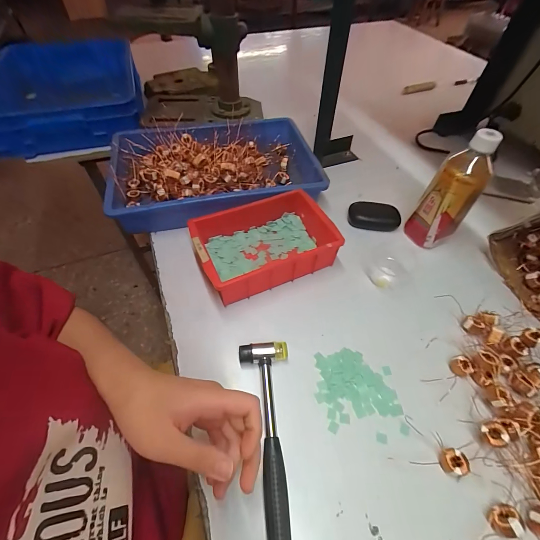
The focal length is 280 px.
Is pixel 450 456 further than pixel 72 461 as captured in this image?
Yes

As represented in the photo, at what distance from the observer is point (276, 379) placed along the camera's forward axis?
0.342 m

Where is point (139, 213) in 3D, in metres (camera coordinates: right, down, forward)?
(-0.201, -0.087, 0.434)

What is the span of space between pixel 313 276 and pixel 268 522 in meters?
0.298

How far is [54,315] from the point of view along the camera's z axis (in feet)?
0.982

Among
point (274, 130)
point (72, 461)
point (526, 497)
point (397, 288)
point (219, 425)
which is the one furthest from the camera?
point (274, 130)

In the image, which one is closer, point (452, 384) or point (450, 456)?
point (450, 456)

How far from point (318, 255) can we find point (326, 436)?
21.9 cm

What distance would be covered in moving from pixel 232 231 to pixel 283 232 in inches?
3.40

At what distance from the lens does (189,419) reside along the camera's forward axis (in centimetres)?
21.7

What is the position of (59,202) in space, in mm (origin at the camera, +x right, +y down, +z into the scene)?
(-930, -300, 1246)

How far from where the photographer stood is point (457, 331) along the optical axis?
38.5cm

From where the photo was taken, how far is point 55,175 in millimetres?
1219

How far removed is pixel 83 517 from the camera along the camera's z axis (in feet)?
0.632

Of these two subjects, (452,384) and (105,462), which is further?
(452,384)

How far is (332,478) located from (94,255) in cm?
133.4

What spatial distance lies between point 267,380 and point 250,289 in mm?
123

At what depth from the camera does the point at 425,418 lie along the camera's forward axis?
0.324 metres

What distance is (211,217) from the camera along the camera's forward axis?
420 millimetres

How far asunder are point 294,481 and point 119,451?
6.89 inches

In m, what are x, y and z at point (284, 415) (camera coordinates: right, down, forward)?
(0.017, 0.167, 0.322)

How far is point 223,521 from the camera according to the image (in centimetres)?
26.9

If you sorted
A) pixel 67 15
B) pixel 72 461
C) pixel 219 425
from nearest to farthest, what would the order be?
pixel 72 461
pixel 219 425
pixel 67 15
